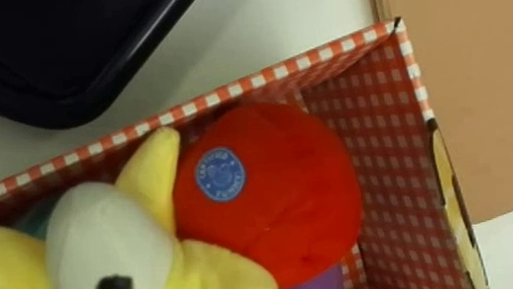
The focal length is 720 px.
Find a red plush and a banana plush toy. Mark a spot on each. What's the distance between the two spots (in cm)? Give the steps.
Red plush: at (266, 194), depth ≈ 28.1 cm
Banana plush toy: at (201, 283), depth ≈ 27.4 cm
Difference across the image ≈ 4.2 cm
Depth difference = 28.1 - 27.4 = 0.7 cm
Total distance = √(difference across the image² + depth difference²) = √(4.2² + 0.7²) = 4.3 cm
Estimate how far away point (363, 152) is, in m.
0.37
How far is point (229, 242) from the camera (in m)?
0.28
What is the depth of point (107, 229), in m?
0.25
